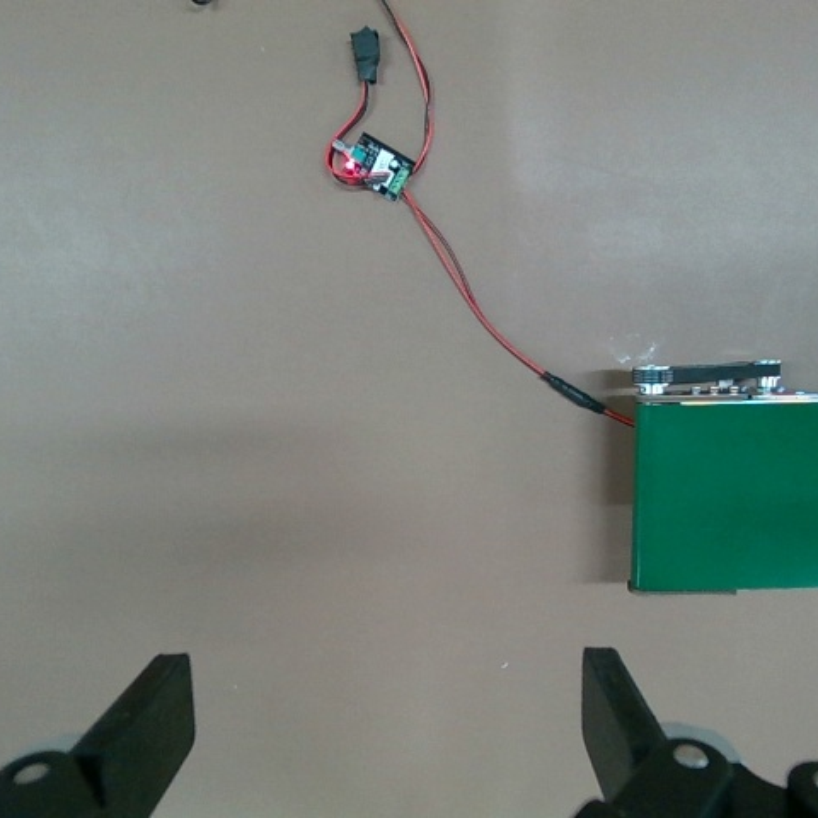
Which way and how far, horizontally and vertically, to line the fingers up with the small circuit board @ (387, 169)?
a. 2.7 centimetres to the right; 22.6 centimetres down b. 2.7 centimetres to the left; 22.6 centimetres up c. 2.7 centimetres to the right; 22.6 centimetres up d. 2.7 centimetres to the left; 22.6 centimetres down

b.

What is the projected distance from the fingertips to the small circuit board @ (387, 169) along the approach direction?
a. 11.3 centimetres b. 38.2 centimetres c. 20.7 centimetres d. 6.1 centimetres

b.

